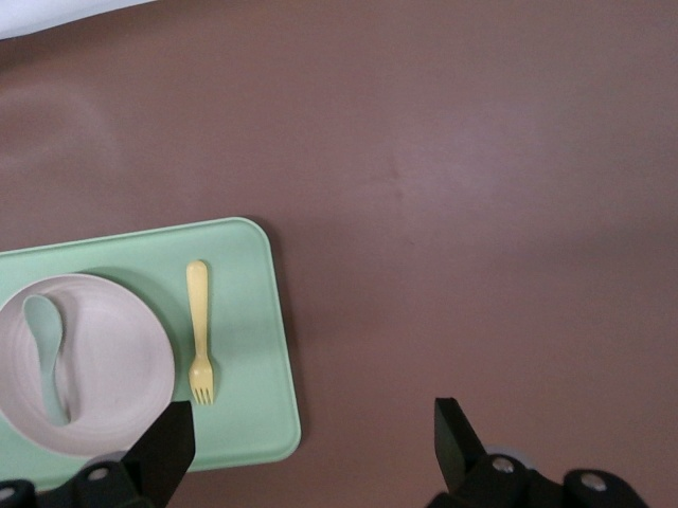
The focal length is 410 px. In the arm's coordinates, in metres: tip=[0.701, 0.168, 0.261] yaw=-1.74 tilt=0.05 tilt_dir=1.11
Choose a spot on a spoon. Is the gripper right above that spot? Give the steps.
Spoon: pixel (40, 312)
Where the gripper would land: (340, 286)
Gap right in the image ~ -0.305 m
Gap up in the image ~ -0.019 m
Image right, in the arm's axes = (cos(yaw), sin(yaw)) = (cos(-1.74), sin(-1.74)) = (-0.168, -0.986)
Image up, in the arm's axes = (-sin(yaw), cos(yaw)) = (0.986, -0.168)
Move = gap right * image right + gap up * image up = -0.305 * (-0.168, -0.986) + (-0.019) * (0.986, -0.168) = (0.033, 0.304) m
New position = tip + move = (0.701, 0.168) + (0.033, 0.304) = (0.734, 0.472) m
Distance to move = sqrt(0.033**2 + 0.304**2) = 0.306 m
Lined up (within 0.02 m)? 0.306 >= 0.02, so no
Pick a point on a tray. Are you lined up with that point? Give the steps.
Tray: pixel (250, 425)
Where the gripper would land: (340, 286)
Gap right in the image ~ -0.101 m
Gap up in the image ~ -0.152 m
Image right, in the arm's axes = (cos(yaw), sin(yaw)) = (cos(-1.74), sin(-1.74)) = (-0.168, -0.986)
Image up, in the arm's axes = (-sin(yaw), cos(yaw)) = (0.986, -0.168)
Move = gap right * image right + gap up * image up = -0.101 * (-0.168, -0.986) + (-0.152) * (0.986, -0.168) = (-0.133, 0.125) m
New position = tip + move = (0.701, 0.168) + (-0.133, 0.125) = (0.568, 0.293) m
Distance to move = sqrt((-0.133)**2 + 0.125**2) = 0.183 m
Lined up (within 0.02 m)? 0.183 >= 0.02, so no
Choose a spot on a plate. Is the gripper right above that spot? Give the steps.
Plate: pixel (117, 359)
Where the gripper would land: (340, 286)
Gap right in the image ~ -0.240 m
Gap up in the image ~ -0.074 m
Image right, in the arm's axes = (cos(yaw), sin(yaw)) = (cos(-1.74), sin(-1.74)) = (-0.168, -0.986)
Image up, in the arm's axes = (-sin(yaw), cos(yaw)) = (0.986, -0.168)
Move = gap right * image right + gap up * image up = -0.240 * (-0.168, -0.986) + (-0.074) * (0.986, -0.168) = (-0.033, 0.249) m
New position = tip + move = (0.701, 0.168) + (-0.033, 0.249) = (0.668, 0.417) m
Distance to move = sqrt((-0.033)**2 + 0.249**2) = 0.251 m
Lined up (within 0.02 m)? 0.251 >= 0.02, so no
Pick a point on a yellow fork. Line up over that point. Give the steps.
Yellow fork: pixel (201, 378)
Where the gripper would land: (340, 286)
Gap right in the image ~ -0.149 m
Gap up in the image ~ -0.095 m
Image right, in the arm's axes = (cos(yaw), sin(yaw)) = (cos(-1.74), sin(-1.74)) = (-0.168, -0.986)
Image up, in the arm's axes = (-sin(yaw), cos(yaw)) = (0.986, -0.168)
Move = gap right * image right + gap up * image up = -0.149 * (-0.168, -0.986) + (-0.095) * (0.986, -0.168) = (-0.069, 0.163) m
New position = tip + move = (0.701, 0.168) + (-0.069, 0.163) = (0.632, 0.331) m
Distance to move = sqrt((-0.069)**2 + 0.163**2) = 0.177 m
Already lined up (within 0.02 m)? 0.177 >= 0.02, so no
